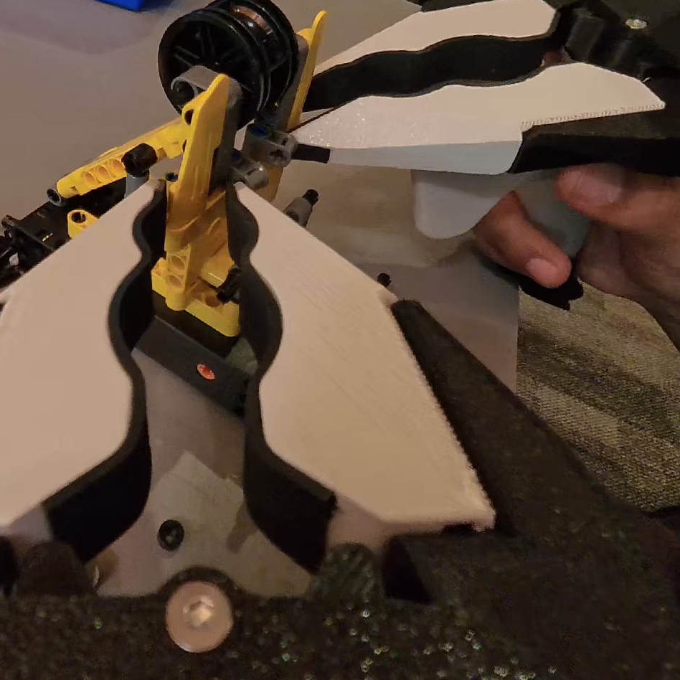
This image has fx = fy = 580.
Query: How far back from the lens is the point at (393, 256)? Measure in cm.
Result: 27.9cm
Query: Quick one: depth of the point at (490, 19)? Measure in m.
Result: 0.193m
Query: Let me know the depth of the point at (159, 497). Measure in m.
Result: 0.178m
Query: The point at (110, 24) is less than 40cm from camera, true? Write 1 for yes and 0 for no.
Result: 1
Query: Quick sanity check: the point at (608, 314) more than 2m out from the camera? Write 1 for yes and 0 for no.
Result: 0
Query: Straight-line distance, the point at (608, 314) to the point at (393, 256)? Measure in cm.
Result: 143.1cm
